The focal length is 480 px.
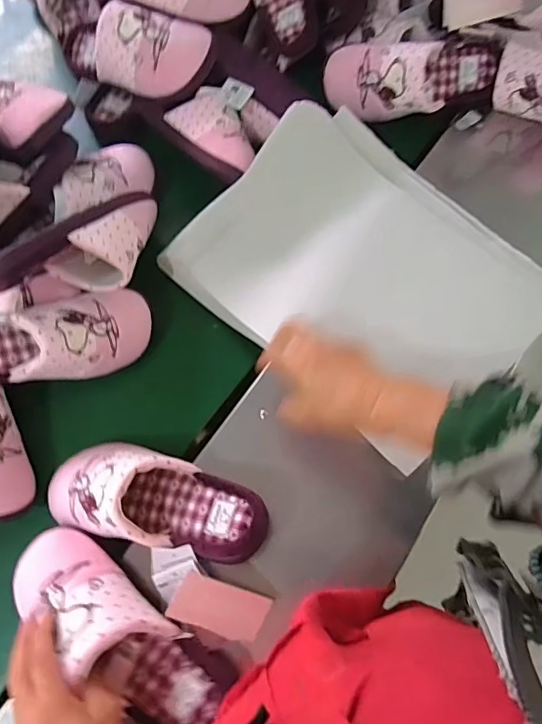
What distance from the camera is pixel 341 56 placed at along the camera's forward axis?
2.152 ft

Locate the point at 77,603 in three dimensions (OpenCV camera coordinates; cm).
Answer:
(-17.1, 21.3, 42.7)

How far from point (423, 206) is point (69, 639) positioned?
57.8cm

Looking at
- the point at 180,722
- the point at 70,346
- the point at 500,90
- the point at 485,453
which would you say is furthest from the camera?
the point at 500,90

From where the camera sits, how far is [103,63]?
62.9 cm

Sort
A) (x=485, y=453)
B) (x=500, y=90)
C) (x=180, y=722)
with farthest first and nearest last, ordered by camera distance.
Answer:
1. (x=500, y=90)
2. (x=180, y=722)
3. (x=485, y=453)

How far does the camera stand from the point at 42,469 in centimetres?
55.5

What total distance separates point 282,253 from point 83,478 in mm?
338

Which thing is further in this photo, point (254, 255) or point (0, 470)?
point (254, 255)

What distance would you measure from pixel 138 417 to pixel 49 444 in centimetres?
10.5

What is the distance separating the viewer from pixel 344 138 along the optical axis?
1.989 feet

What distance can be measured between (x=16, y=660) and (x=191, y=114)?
24.52 inches

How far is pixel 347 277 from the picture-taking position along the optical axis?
0.559 meters

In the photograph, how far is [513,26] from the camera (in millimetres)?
658

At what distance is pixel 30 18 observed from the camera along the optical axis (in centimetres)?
81.4

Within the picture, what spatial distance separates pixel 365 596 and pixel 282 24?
0.730 m

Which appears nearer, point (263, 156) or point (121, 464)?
point (121, 464)

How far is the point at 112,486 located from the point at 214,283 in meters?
0.270

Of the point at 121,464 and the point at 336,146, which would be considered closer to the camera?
the point at 121,464

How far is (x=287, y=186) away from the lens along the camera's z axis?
58.4 cm

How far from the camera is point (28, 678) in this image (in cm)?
39.3

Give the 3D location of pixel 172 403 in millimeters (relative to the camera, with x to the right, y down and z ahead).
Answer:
(-120, 51, 590)

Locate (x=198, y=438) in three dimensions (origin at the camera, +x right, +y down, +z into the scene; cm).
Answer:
(-8.5, 9.0, 56.9)
